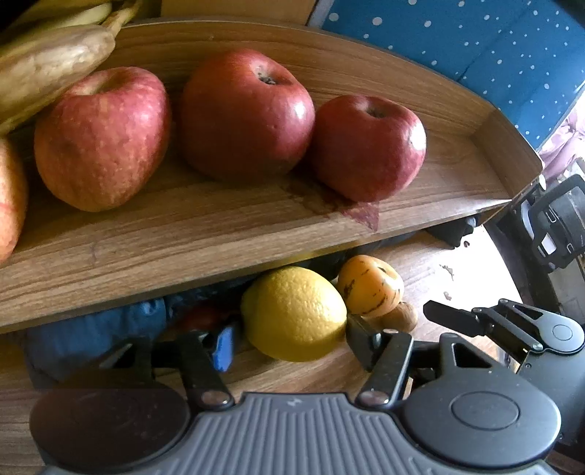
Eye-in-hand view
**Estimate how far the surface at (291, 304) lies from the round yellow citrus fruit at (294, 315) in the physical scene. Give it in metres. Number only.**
0.006

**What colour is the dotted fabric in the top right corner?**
The dotted fabric is blue with pale dots.

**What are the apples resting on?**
They are resting on a wooden shelf.

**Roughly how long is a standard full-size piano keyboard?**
About 1.2 metres

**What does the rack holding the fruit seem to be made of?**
Wood

